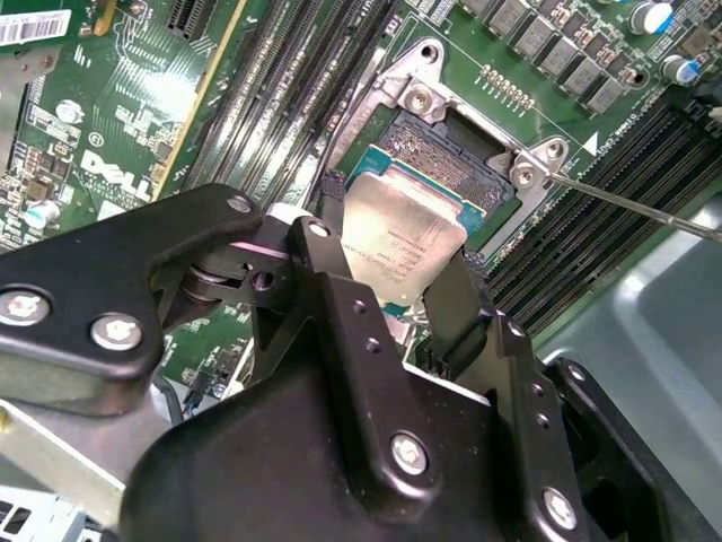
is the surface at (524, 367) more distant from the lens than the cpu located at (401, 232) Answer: no
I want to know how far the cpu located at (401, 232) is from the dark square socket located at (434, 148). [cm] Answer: Straight line: 3.4 cm.
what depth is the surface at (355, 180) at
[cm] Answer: 13.8 cm, roughly.
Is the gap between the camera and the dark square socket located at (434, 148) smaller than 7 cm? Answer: no
